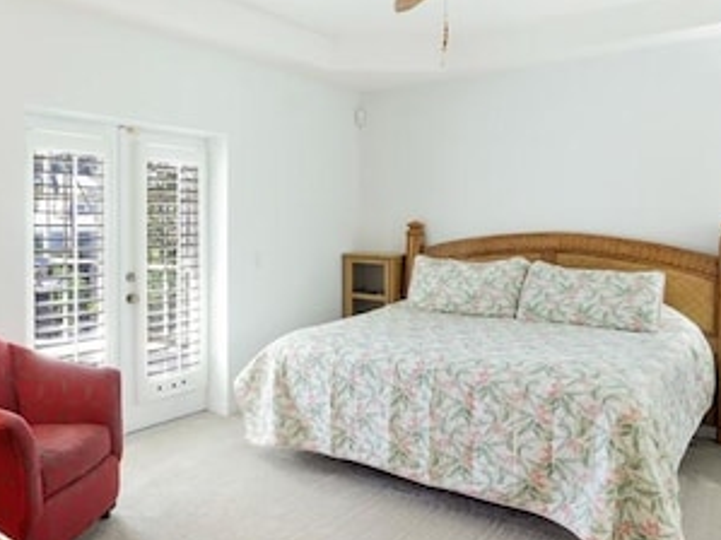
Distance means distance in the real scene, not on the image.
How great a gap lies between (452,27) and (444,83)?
693 mm

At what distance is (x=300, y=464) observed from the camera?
369cm

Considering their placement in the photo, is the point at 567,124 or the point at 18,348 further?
the point at 567,124

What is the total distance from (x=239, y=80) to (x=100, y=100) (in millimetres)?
1219

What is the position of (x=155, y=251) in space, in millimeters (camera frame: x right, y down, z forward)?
(-1327, -119, 4087)

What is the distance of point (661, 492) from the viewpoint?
8.81 ft

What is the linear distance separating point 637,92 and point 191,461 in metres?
3.76

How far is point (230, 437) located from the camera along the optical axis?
4.05 metres

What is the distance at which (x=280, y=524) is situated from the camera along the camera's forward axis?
297cm

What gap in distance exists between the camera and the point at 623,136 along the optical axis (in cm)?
483

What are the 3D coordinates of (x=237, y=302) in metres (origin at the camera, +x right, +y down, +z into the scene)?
(-0.88, 0.22, 4.58)

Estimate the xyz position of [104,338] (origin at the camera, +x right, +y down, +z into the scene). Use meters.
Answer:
(-1.54, 0.41, 3.79)

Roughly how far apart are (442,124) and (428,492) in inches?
121

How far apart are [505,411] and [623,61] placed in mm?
2919

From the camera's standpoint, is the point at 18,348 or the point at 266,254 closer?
the point at 18,348

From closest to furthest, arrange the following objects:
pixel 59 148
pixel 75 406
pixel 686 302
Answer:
pixel 75 406 → pixel 59 148 → pixel 686 302

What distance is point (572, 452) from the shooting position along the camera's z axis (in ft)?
9.52

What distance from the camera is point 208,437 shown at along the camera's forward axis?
4.02 meters

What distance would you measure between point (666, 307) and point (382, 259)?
2024 mm

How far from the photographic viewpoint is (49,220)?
342 cm

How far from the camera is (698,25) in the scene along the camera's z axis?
13.9 feet

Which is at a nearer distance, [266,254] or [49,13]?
[49,13]

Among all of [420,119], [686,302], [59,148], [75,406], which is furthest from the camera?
[420,119]
